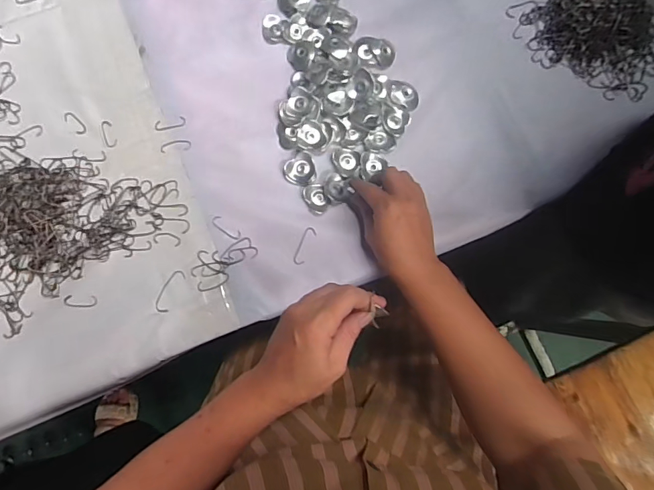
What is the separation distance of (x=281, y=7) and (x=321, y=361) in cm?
44.6

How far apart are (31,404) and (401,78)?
564 millimetres

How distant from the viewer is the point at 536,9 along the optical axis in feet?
1.851

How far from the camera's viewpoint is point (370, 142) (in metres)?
0.523

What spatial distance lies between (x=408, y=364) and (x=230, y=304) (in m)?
0.259

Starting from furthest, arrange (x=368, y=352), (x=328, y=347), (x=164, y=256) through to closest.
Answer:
(x=368, y=352) > (x=164, y=256) > (x=328, y=347)

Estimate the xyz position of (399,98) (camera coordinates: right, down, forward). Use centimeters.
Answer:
(8.5, -17.6, 53.2)

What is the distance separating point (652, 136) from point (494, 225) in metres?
0.164

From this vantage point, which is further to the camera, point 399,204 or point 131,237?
point 131,237

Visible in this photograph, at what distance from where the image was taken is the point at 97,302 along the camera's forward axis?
479 millimetres

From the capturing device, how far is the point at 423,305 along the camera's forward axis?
1.457ft

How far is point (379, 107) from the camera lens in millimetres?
526

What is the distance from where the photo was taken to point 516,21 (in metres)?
0.565

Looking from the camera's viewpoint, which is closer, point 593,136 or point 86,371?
point 86,371

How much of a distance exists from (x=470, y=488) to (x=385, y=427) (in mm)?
125

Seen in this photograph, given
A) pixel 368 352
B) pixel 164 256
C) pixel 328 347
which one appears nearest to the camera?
pixel 328 347

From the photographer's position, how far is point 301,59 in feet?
1.753

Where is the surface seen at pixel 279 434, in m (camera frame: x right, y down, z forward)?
(-0.050, 0.193, 0.445)

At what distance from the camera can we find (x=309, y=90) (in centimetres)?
52.3

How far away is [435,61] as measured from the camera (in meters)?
0.556

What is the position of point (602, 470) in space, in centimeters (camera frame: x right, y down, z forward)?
(20.7, 17.1, 34.3)

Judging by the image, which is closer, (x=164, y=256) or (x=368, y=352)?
(x=164, y=256)

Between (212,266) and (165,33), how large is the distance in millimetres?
299
